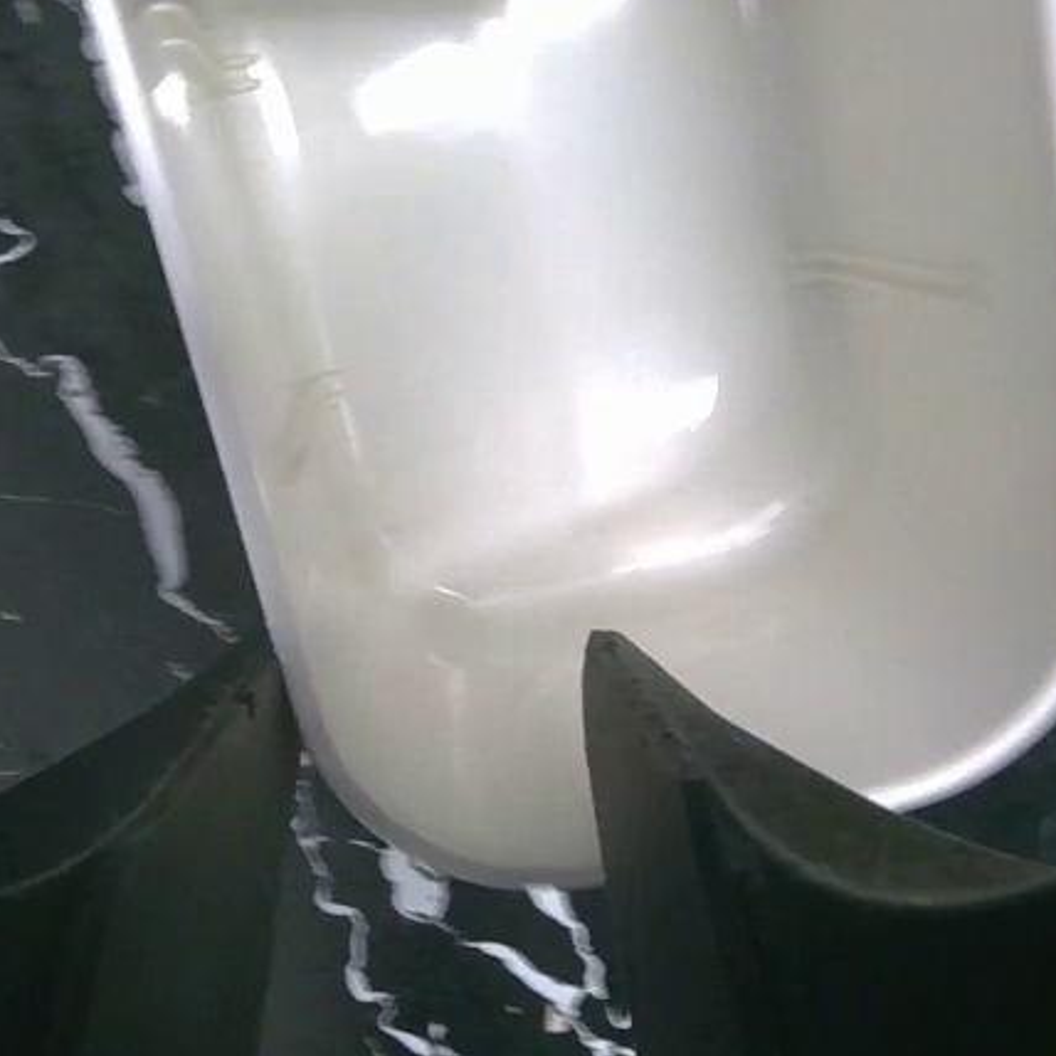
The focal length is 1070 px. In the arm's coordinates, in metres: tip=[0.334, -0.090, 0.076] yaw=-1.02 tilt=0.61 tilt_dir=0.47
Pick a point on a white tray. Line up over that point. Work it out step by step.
White tray: pixel (622, 203)
Going straight down, the gripper lands at: (426, 553)
Offset right in the picture ~ 0.034 m
Offset up in the picture ~ 0.061 m
Picture right, in the arm's axes = (cos(yaw), sin(yaw)) = (cos(-1.02), sin(-1.02)) = (0.523, -0.852)
Picture up, in the arm's axes = (-sin(yaw), cos(yaw)) = (0.852, 0.523)
Move = offset right * picture right + offset up * picture up = 0.034 * (0.523, -0.852) + 0.061 * (0.852, 0.523) = (0.070, 0.003) m
Target = tip + move = (0.334, -0.090) + (0.070, 0.003) = (0.404, -0.087) m
Distance to move = sqrt(0.070**2 + 0.003**2) = 0.070 m
Lined up before moving (within 0.02 m)? 0.070 >= 0.02, so no
